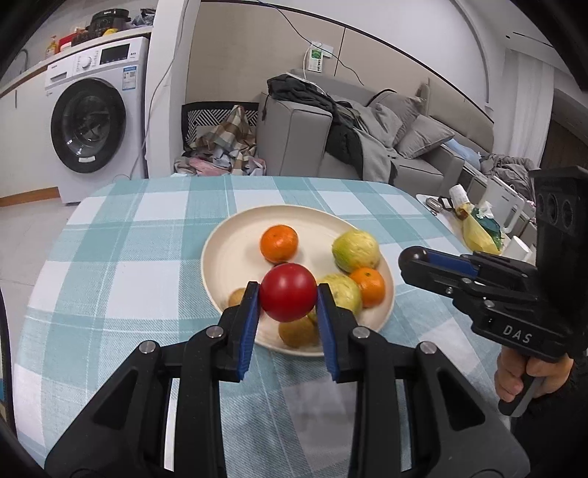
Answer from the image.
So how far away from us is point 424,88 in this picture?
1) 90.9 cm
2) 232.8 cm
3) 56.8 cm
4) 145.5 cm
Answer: 4)
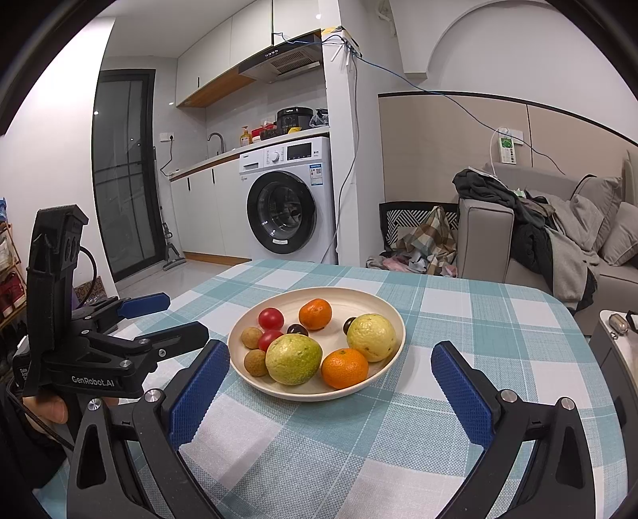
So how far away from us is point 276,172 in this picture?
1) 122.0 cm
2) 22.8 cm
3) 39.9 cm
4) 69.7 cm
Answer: 1)
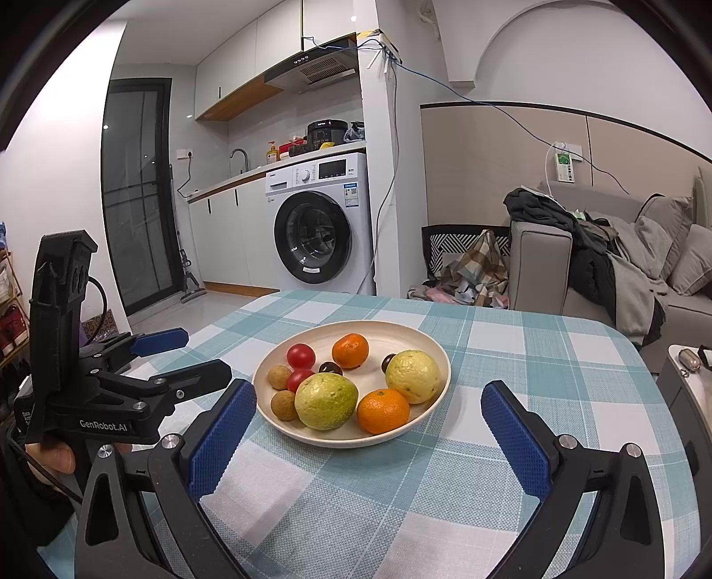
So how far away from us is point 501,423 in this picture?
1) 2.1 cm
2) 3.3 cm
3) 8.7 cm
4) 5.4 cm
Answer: 3)
